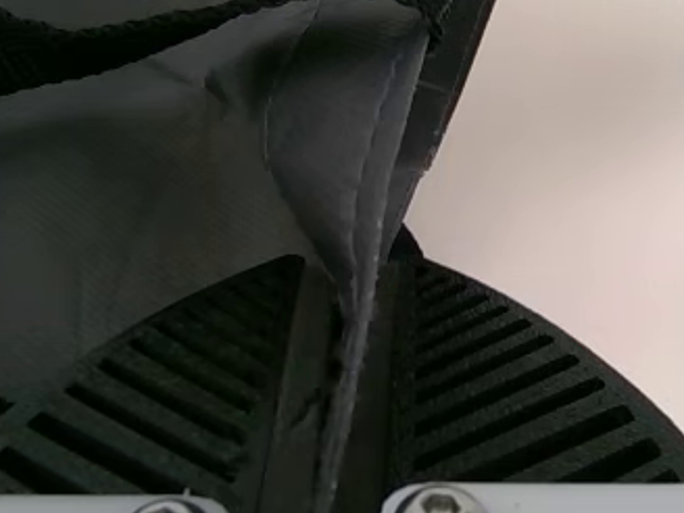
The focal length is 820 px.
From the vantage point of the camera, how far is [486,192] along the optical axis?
0.404m

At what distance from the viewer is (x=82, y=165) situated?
28.6 centimetres

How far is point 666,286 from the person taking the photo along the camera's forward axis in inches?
17.21

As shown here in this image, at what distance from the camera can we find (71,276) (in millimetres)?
278

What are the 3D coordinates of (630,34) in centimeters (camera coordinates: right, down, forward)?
(16.9, -13.0, 45.6)

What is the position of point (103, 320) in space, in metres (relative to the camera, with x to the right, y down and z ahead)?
(-0.079, 0.021, 0.278)

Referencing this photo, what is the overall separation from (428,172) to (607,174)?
110 mm

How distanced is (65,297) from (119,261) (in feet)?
0.068

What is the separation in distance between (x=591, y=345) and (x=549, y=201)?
3.04 inches

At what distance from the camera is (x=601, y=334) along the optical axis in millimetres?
416

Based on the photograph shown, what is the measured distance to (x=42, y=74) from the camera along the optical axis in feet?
0.888

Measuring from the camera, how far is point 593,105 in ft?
1.436

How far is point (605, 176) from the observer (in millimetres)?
433

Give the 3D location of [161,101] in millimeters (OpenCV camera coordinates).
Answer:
(-69, -60, 317)

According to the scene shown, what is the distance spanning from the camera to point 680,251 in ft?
1.462
